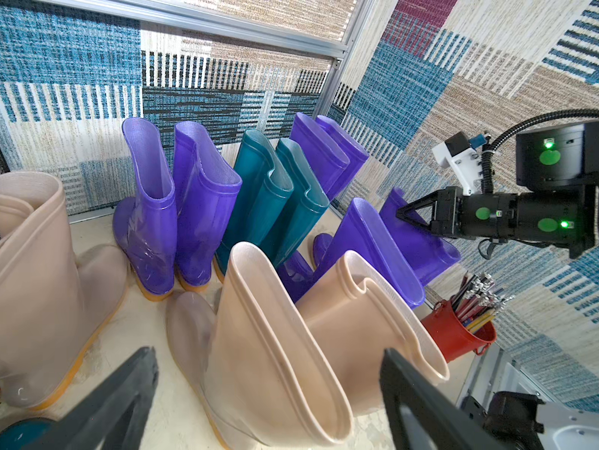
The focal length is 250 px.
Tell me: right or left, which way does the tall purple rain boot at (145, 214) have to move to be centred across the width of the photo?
Right
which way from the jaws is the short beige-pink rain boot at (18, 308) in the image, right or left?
Left
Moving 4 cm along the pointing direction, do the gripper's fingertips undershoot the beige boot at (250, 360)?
Yes
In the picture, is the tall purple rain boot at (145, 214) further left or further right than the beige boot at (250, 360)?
Left
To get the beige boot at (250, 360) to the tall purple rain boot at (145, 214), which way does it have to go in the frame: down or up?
Up
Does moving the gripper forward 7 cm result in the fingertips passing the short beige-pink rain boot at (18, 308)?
No
